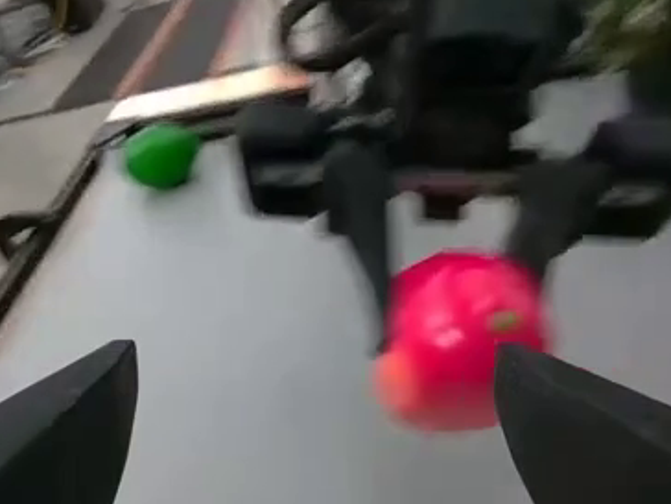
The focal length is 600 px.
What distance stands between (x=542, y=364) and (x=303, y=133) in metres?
0.173

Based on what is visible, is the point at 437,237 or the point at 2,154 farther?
the point at 2,154

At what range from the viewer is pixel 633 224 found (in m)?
0.276

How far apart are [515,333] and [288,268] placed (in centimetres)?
32.9

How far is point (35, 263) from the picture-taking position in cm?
62.6

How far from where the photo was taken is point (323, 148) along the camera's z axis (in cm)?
26.0

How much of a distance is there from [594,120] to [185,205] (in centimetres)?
41.2

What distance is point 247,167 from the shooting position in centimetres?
26.3

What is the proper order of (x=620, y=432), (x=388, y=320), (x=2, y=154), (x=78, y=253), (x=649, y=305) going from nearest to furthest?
(x=620, y=432) < (x=388, y=320) < (x=649, y=305) < (x=78, y=253) < (x=2, y=154)

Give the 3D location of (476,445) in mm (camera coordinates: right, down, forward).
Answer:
(81, 114, 360)

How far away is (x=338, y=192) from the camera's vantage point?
0.251m

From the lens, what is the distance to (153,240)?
23.25 inches

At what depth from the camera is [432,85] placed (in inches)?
9.67

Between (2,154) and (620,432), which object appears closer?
(620,432)

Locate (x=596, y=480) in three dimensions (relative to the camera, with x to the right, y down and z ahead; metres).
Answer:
(0.034, 0.030, 0.083)

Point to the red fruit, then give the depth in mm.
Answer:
[461, 340], 197 mm

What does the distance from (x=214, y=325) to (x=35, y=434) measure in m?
0.421

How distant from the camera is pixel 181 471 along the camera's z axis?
38.3 cm
